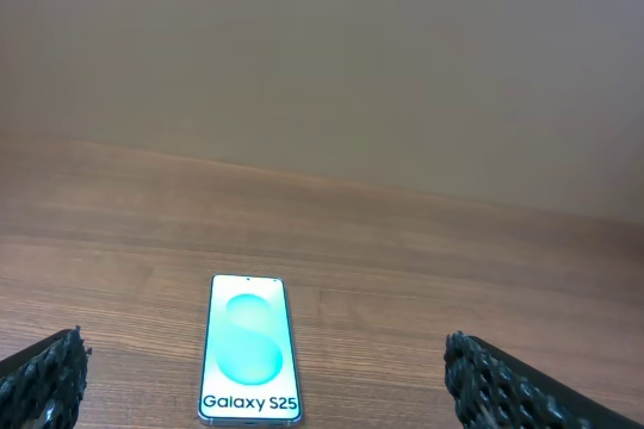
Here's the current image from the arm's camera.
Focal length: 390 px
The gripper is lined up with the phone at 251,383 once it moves 2 centimetres to the left and 16 centimetres down.
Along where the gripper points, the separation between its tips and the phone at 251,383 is 12 centimetres.
